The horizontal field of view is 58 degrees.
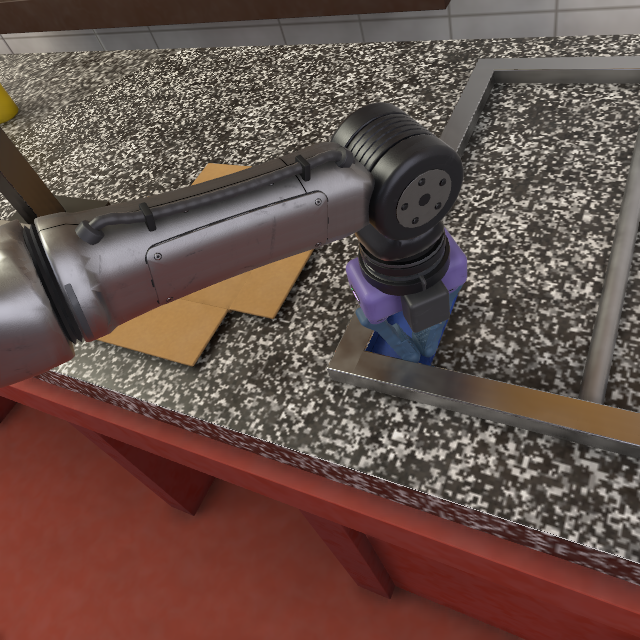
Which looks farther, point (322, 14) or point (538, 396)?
point (322, 14)

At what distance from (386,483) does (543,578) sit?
0.143m

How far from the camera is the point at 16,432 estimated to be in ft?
6.078

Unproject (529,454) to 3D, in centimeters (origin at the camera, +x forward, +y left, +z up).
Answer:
(47.6, -17.2, -11.1)

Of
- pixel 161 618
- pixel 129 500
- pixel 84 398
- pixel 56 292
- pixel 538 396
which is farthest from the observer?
pixel 129 500

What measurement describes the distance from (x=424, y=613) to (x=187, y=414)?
0.910 metres

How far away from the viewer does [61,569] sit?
1517mm

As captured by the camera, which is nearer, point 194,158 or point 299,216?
point 299,216

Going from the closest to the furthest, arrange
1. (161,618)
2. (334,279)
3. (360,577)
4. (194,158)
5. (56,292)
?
(56,292)
(334,279)
(194,158)
(360,577)
(161,618)

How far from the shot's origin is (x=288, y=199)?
1.067 feet

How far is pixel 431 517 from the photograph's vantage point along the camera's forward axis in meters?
0.515

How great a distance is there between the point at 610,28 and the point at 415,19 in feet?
1.213

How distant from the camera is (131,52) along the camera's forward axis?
1201 millimetres

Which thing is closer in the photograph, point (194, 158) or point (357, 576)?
point (194, 158)

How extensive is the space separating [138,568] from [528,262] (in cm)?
129.6

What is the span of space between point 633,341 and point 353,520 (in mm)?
307

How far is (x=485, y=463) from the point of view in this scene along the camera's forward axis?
1.578 feet

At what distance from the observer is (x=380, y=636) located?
4.041 ft

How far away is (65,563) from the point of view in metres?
1.525

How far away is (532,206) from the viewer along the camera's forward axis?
646mm

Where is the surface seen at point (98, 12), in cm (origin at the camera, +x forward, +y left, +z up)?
(134.9, 51.6, 71.7)

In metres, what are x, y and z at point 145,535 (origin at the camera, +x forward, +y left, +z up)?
(1.516, 0.457, -0.564)

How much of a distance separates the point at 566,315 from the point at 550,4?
79.5 cm
